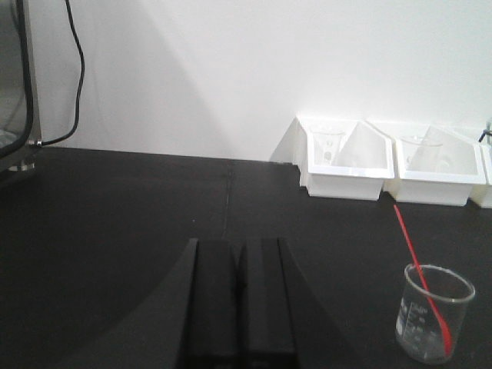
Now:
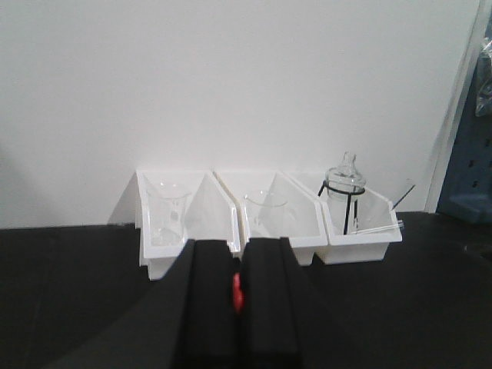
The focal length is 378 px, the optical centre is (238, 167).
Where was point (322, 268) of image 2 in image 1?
[478, 211]
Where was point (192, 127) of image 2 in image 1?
[349, 78]
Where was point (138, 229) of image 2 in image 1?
[295, 164]
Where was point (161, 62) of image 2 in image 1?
[327, 17]
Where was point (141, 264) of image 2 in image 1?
[301, 185]
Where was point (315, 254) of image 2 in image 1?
[469, 197]
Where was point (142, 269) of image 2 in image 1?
[302, 188]
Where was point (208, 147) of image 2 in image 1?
[362, 98]
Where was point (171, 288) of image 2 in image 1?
on the gripper
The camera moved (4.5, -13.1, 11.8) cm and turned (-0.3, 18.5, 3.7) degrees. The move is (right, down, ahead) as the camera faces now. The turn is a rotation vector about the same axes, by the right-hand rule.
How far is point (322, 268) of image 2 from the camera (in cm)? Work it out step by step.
In image 1: (478, 211)
Lens distortion: small
Without the rotation = (478, 211) rotated by (0.3, -18.5, -3.7) degrees = (333, 193)
Disparity in y = 193 - 268 = -75 px
Pixels from centre = 193 - 167 = 26 px
Depth = (focal length * move down - pixels from centre * move ahead) / disparity = (378 * (-13.1) - 26 * 11.8) / (-75) = (-4951.8 - 306.8) / (-75) = -5258.6 / (-75) = 70.1 cm
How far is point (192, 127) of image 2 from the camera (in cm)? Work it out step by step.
In image 1: (349, 78)
Lens distortion: small
Without the rotation = (349, 78) rotated by (0.3, -18.5, -3.7) degrees = (218, 76)
Disparity in y = 76 - 127 = -51 px
Pixels from centre = 76 - 167 = -91 px
Depth = (focal length * move down - pixels from centre * move ahead) / disparity = (378 * (-13.1) - (-91) * 11.8) / (-51) = (-4951.8 - (-1073.8)) / (-51) = -3878 / (-51) = 76.0 cm
